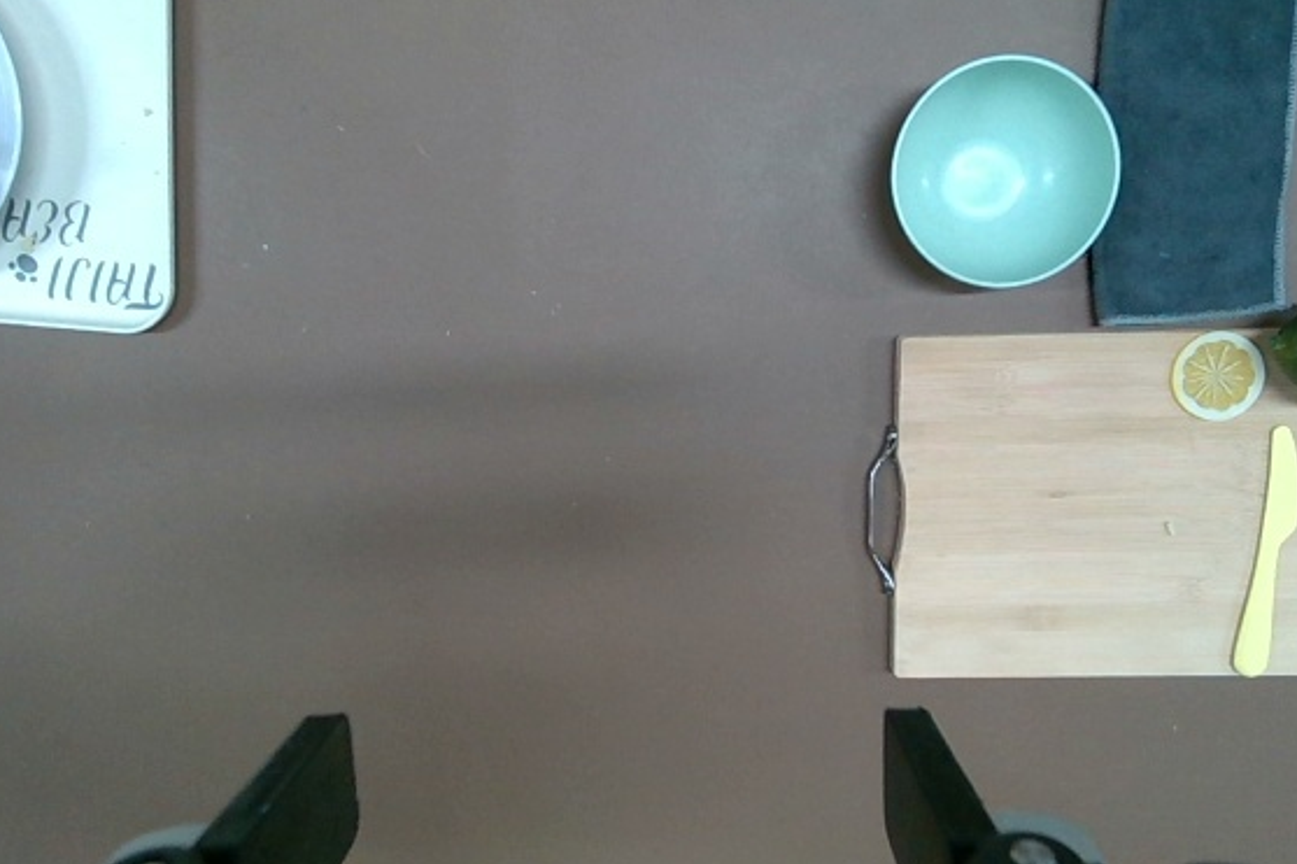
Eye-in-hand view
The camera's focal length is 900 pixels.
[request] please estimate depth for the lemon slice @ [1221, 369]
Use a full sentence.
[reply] In this image, the depth of the lemon slice @ [1221, 369] is roughly 580 millimetres.
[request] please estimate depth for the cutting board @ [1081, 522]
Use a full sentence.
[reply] In this image, the depth of the cutting board @ [1081, 522] is roughly 602 millimetres.
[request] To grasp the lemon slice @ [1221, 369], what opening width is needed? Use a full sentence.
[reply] Width-wise, the lemon slice @ [1221, 369] comes in at 58 millimetres.
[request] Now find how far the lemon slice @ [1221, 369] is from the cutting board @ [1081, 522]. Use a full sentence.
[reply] The vector from the cutting board @ [1081, 522] to the lemon slice @ [1221, 369] has a length of 133 millimetres.
